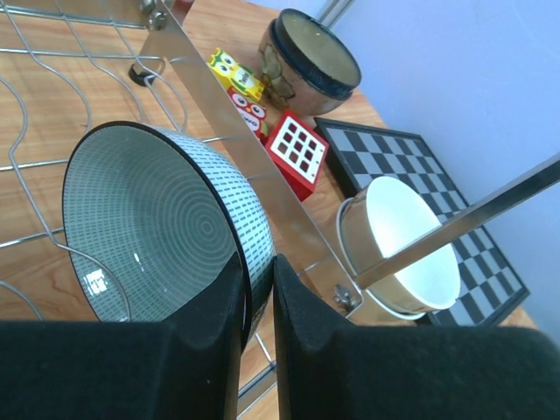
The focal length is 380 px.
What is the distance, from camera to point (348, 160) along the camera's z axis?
47.1cm

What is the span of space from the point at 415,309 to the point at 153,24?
0.30 meters

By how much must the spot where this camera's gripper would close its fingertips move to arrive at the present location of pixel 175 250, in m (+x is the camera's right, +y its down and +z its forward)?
(-0.041, -0.001, 0.029)

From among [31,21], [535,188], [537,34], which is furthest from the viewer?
[537,34]

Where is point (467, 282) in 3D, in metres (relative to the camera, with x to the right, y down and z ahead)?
(0.238, 0.092, 0.491)

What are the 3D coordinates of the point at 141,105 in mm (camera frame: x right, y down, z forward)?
(-124, -93, 330)

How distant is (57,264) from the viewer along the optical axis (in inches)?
8.55

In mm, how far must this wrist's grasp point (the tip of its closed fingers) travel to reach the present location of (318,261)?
127

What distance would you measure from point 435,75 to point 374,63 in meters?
0.12

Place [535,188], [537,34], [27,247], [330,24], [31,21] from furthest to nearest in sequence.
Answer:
1. [330,24]
2. [537,34]
3. [31,21]
4. [27,247]
5. [535,188]

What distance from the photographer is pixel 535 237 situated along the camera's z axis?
62.4cm

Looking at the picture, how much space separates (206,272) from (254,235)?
53 millimetres

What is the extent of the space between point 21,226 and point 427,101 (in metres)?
0.66

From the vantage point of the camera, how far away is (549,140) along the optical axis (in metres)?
0.59

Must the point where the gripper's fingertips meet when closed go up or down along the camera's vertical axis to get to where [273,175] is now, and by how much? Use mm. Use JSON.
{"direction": "up", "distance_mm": 45}

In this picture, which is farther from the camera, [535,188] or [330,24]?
[330,24]

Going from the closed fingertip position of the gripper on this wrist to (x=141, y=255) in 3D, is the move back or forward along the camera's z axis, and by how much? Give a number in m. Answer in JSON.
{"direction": "forward", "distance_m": 0.032}

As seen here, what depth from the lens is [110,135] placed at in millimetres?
149

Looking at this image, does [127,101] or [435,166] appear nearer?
[127,101]

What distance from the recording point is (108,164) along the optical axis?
16.0cm

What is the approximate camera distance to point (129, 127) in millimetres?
146

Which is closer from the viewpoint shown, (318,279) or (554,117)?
(318,279)

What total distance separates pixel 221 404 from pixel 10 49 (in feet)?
1.07

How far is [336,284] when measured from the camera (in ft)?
0.86

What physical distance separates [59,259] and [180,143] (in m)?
0.14

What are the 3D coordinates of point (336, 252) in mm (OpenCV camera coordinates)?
(43, 33, 297)

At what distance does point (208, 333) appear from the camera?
71mm
